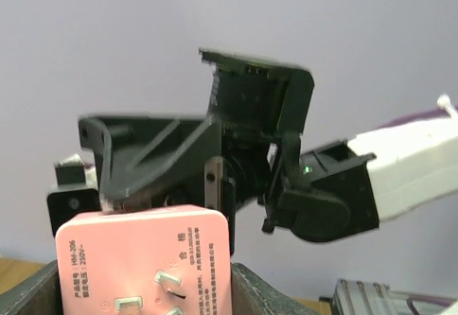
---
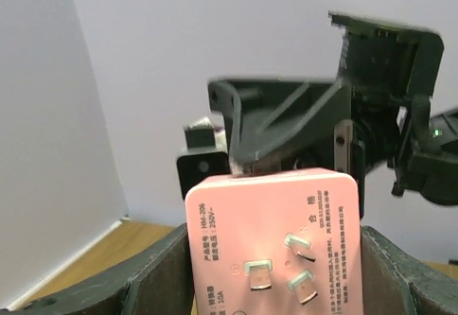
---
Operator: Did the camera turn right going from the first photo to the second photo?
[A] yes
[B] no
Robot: [B]
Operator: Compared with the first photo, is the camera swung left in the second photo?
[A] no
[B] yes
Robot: [B]
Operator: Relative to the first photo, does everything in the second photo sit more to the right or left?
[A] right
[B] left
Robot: [A]
